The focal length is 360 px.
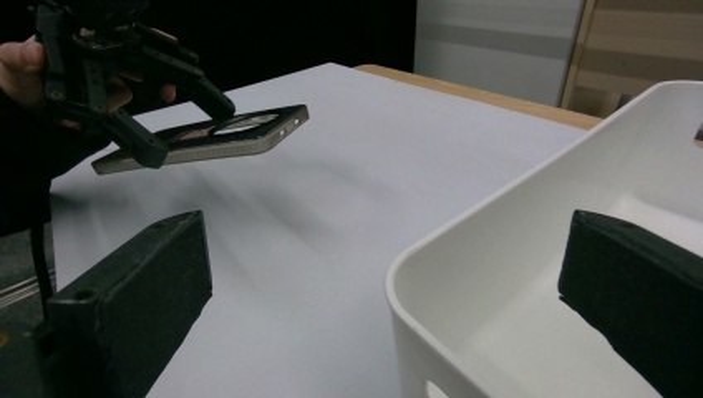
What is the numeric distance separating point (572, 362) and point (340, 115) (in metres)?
0.398

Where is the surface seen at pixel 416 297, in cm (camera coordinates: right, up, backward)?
(2.6, -4.0, -14.4)

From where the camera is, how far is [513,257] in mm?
193

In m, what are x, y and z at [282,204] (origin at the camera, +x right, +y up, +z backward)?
(-0.062, -0.006, -0.330)

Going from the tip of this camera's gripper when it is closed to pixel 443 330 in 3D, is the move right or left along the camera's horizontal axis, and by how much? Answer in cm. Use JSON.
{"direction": "right", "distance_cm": 3.6}

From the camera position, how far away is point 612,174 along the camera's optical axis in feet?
0.831

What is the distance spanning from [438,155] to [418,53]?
163.7 cm

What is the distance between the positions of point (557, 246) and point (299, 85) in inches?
20.09

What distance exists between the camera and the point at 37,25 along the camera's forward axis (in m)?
0.232

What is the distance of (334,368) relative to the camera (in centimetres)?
19.5

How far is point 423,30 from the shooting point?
1.768 meters

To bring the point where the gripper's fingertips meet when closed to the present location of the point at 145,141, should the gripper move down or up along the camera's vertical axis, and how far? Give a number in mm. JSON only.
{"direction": "up", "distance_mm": 44}

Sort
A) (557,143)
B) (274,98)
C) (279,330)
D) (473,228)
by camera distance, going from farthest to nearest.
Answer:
(274,98) > (557,143) > (279,330) > (473,228)

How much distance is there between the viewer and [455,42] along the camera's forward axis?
166.1cm

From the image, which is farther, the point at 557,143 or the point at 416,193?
the point at 557,143

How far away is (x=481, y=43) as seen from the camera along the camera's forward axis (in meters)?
1.567

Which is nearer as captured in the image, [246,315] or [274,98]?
[246,315]

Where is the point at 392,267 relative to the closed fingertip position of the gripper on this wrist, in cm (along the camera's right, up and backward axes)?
(0.5, -1.7, -1.1)

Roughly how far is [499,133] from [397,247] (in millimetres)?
227

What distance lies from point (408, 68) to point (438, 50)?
0.563 ft

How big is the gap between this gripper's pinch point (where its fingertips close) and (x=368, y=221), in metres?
0.187

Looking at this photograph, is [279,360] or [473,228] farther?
[279,360]

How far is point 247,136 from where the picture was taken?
0.230m

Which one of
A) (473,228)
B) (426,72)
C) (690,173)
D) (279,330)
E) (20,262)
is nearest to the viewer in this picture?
(473,228)

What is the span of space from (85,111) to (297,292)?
7.06 inches

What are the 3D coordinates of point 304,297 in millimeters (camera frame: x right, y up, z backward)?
(-31, -66, -238)

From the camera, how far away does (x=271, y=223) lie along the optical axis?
308 millimetres
